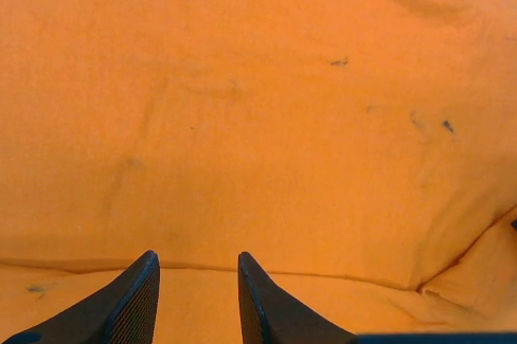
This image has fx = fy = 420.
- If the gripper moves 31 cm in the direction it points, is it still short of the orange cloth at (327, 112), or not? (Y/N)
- N
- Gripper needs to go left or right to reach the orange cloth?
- right
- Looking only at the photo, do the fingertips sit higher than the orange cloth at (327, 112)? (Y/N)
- N
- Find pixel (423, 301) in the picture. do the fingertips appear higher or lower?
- higher
